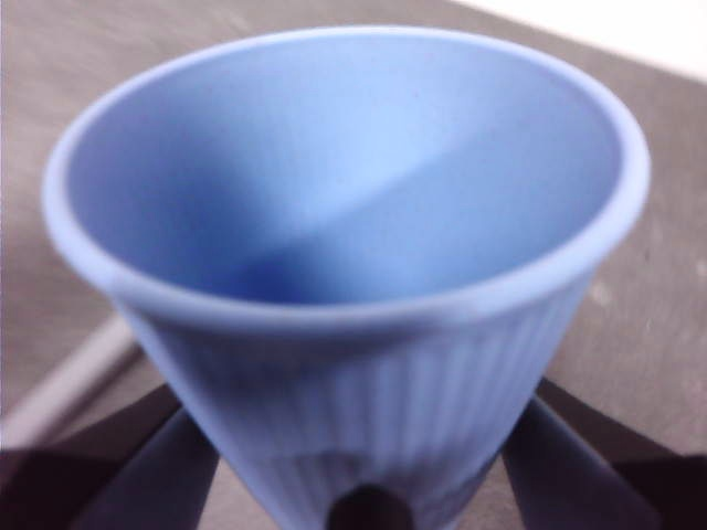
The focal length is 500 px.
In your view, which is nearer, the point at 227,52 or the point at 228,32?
the point at 227,52

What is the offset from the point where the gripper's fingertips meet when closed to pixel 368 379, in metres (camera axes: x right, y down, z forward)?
(0.001, -0.013, -0.076)

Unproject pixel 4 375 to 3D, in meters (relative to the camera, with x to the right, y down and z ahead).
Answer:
(-0.190, 0.060, 0.265)

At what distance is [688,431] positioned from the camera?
0.921 ft

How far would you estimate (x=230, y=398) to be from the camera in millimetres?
63

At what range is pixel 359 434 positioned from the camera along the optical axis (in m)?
0.07

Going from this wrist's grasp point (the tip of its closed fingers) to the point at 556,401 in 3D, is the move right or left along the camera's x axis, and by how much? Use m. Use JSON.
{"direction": "right", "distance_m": 0.036}

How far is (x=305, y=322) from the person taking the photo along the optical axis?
0.05 meters

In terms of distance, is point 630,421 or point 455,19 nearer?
point 630,421

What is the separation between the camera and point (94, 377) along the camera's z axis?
0.26 metres

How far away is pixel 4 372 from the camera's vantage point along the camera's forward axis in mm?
266

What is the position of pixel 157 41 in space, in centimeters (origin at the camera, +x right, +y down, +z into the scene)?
(-19.6, -21.3, 47.9)

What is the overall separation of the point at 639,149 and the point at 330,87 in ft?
0.21

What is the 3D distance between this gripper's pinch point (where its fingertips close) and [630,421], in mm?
221

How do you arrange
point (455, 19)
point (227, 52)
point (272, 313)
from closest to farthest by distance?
point (272, 313) < point (227, 52) < point (455, 19)

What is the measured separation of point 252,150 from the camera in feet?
0.35

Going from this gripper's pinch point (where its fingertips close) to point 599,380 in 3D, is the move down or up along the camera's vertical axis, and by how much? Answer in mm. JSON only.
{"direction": "down", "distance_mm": 44}

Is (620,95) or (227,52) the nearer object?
(227,52)

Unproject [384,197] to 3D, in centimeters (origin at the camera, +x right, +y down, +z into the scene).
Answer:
(0.5, -1.6, 12.1)

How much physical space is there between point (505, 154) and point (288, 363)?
66 mm

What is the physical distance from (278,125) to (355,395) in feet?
0.23

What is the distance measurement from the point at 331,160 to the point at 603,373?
25.4 cm

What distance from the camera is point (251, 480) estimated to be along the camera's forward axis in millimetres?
55

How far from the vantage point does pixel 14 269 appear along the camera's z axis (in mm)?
307

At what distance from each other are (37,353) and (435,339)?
29.2cm

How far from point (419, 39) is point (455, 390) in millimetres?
73

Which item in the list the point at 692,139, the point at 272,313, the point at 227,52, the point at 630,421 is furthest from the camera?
the point at 692,139
